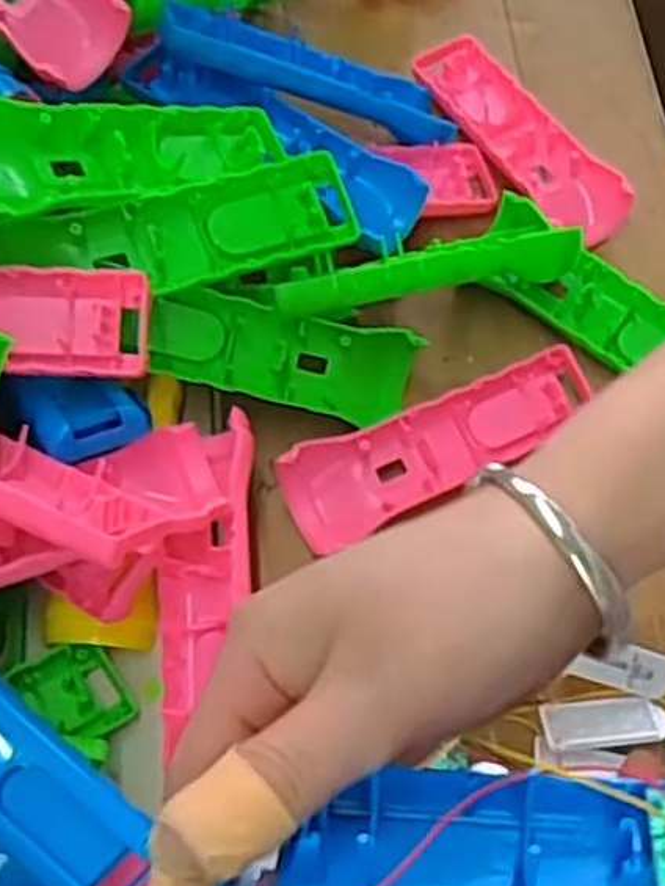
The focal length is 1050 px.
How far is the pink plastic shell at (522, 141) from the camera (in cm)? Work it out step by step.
Edges: (426, 51), (619, 228)
Real span ≈ 14.6 cm
Span in pixels = sqrt((619 - 426)^2 + (228 - 51)^2) = 262 px
Depth = focal length * real span / span in pixels = 1050 * 14.6 / 262 = 58.5 cm
